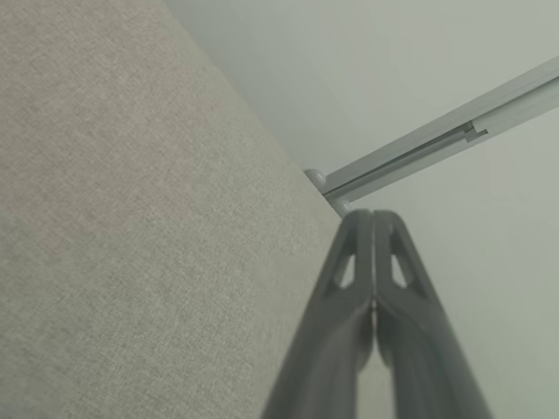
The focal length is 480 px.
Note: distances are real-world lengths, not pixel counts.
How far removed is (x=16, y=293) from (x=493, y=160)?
681 millimetres

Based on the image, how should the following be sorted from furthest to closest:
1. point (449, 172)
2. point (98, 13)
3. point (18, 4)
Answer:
point (449, 172) → point (98, 13) → point (18, 4)

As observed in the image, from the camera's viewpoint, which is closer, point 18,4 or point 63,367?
point 63,367

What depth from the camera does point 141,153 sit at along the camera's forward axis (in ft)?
0.890

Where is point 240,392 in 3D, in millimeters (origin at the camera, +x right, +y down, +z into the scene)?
(-18, 90, 250)

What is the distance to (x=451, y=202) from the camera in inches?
30.20

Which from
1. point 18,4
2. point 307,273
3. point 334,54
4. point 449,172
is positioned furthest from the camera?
point 449,172

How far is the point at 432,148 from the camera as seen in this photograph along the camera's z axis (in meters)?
0.719

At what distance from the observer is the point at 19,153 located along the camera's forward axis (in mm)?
215

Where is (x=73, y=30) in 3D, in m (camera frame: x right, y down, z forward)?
(-0.106, -0.094, 0.273)

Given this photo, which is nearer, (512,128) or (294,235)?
(294,235)

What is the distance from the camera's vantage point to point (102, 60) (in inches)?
11.03

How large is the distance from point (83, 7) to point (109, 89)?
0.055m

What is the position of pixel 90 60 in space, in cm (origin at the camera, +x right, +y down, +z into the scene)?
(-9.7, -7.8, 27.3)

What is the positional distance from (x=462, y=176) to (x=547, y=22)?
0.861ft

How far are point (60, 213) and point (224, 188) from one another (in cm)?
11.4

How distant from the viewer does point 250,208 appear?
33.1 cm

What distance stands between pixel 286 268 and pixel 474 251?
1.934 feet

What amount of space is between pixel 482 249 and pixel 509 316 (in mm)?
182

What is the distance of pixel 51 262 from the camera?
204 millimetres

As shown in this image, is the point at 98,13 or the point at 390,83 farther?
the point at 390,83

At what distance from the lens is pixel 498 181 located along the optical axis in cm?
73.0

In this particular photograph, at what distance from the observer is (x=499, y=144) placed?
695mm
